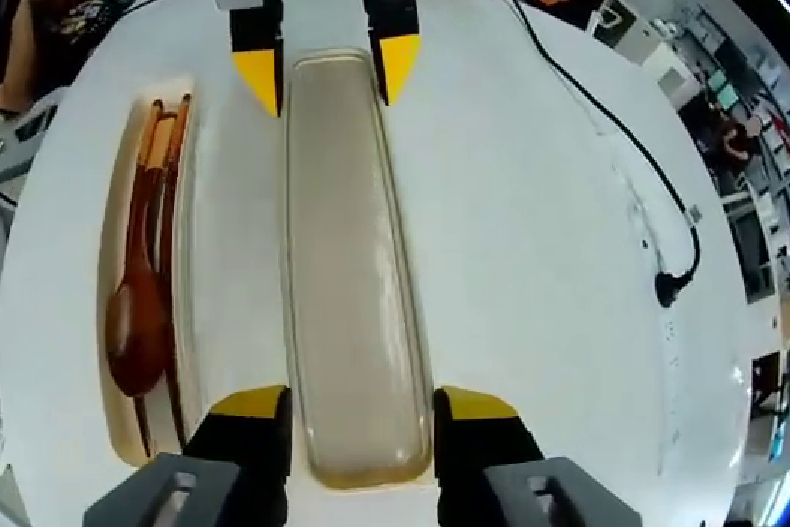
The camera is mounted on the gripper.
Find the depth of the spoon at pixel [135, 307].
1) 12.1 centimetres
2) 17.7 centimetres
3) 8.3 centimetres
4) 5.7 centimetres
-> 1) 12.1 centimetres
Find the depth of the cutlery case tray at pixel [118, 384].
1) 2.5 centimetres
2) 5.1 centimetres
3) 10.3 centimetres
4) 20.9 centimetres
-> 3) 10.3 centimetres
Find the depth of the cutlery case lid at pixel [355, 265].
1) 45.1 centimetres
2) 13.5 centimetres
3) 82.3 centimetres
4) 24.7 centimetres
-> 2) 13.5 centimetres
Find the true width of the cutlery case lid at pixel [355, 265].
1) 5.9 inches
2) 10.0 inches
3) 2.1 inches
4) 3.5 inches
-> 3) 2.1 inches
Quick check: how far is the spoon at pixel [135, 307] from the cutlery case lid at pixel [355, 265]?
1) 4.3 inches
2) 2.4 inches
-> 1) 4.3 inches
